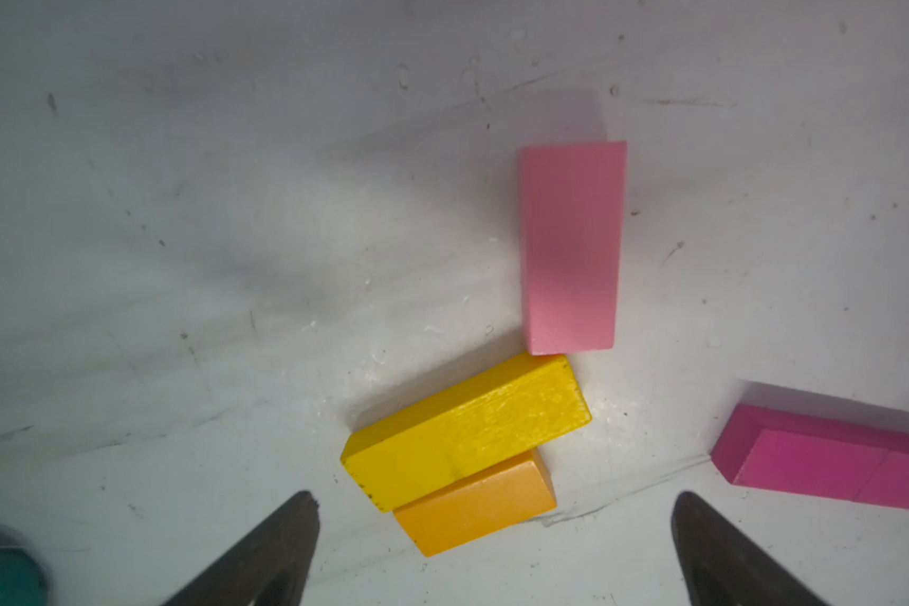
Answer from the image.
For alignment with the pink block @ (569, 177), what lateral step should the arm take? Measure in cm. Roughly is fine. Number only. Positive means right.
+2
For alignment with the magenta block @ (777, 450), what lateral step should the arm take? Measure in cm. Roughly is fine. Number only. Use signs: + is right.
+11
Quick check: fingertips to the yellow block @ (520, 404), along the approach axis, how far? Measure in cm. Roughly is fine. Number only.
4
Is the gripper lined up with the orange block @ (505, 494) to within 2 centimetres? (Y/N)
N
